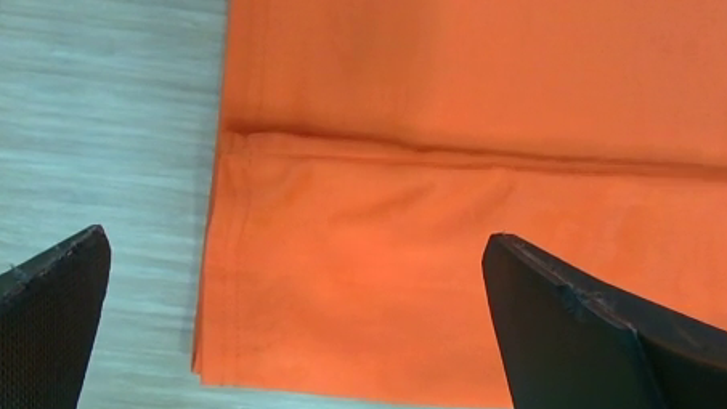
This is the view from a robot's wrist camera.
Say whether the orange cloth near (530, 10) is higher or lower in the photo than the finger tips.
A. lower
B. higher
B

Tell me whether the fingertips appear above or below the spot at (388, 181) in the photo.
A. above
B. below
B

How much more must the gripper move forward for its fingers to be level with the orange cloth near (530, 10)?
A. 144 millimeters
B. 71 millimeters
A

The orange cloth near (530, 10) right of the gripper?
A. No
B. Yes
B

